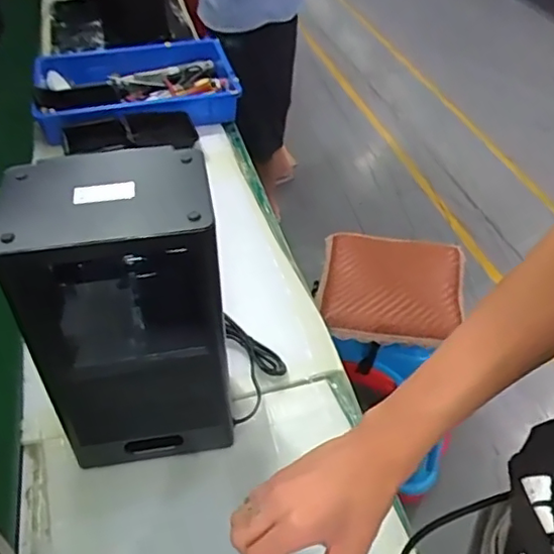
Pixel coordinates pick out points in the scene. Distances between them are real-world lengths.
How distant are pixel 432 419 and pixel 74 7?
72.40 inches

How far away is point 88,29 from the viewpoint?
1.73 m

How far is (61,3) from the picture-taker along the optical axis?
6.039 ft

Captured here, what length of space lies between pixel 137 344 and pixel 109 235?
0.456 ft

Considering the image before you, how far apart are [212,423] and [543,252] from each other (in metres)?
0.43

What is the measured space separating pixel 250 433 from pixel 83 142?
0.71m

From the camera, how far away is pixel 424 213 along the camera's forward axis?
7.823 feet

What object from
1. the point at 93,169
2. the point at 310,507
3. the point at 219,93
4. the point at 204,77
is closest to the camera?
the point at 310,507

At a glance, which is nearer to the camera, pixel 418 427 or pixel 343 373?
pixel 418 427

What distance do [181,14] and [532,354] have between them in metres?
1.98

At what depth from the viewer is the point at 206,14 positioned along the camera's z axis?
174.8 cm

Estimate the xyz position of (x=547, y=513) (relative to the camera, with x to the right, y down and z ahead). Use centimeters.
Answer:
(16.6, 14.5, 37.5)

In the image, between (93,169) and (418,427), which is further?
(93,169)

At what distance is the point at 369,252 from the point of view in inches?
51.82

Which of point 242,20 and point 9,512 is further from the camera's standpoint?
point 242,20

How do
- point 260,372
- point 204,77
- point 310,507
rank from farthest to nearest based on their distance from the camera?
point 204,77 → point 260,372 → point 310,507

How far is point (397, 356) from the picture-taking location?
1.15 meters

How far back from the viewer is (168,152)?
591mm

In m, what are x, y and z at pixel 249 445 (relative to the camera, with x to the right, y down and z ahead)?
(-0.035, 0.213, 0.759)

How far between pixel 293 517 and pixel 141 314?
24.5 centimetres

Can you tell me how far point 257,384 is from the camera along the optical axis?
2.691 feet

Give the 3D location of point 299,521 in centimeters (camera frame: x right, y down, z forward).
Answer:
(1.5, 16.5, 40.8)

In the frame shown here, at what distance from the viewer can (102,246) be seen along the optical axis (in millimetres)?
500
